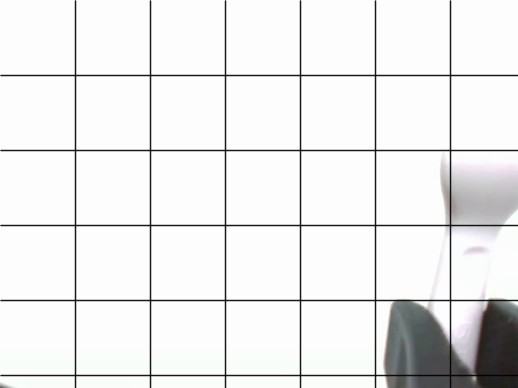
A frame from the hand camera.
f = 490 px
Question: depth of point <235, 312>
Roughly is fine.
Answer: 43 cm

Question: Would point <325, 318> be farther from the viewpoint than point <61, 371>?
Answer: nope

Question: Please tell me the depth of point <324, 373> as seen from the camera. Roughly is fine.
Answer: 41 cm

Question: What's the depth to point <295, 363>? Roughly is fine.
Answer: 42 cm

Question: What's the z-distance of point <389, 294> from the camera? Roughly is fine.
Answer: 39 cm

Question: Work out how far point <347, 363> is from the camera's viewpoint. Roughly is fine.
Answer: 40 cm

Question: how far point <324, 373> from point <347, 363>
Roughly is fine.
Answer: 2 cm

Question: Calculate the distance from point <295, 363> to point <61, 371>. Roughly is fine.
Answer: 25 cm

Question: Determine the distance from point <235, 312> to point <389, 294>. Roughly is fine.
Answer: 13 cm

